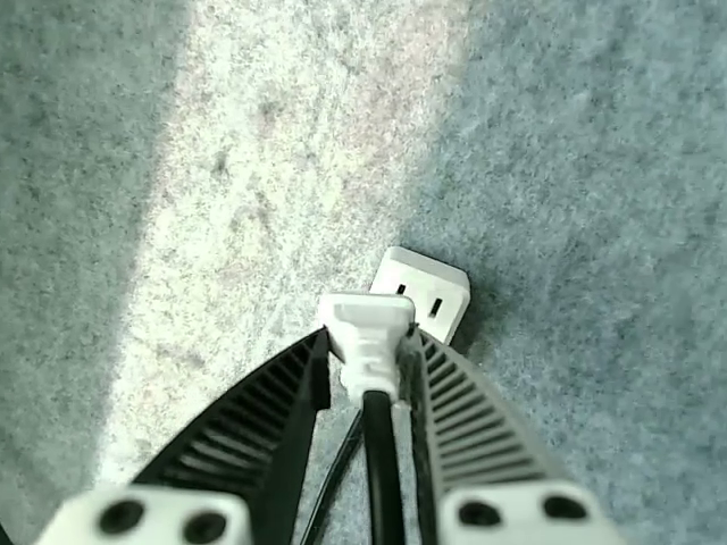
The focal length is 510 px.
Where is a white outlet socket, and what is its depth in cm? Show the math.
Location: (422, 295)
Edges: (377, 270), (463, 311)
Size in the image = sqrt((463 - 377)^2 + (311 - 270)^2) = 95 px
Real size: about 2.9 cm
Depth = focal length * real size / size in the image = 510 * 2.9 / 95 = 15.6 cm
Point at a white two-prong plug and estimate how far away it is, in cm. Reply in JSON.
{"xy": [367, 329], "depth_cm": 12.7}
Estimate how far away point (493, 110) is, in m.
0.161
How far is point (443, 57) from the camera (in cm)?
16.0
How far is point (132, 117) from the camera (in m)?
0.180
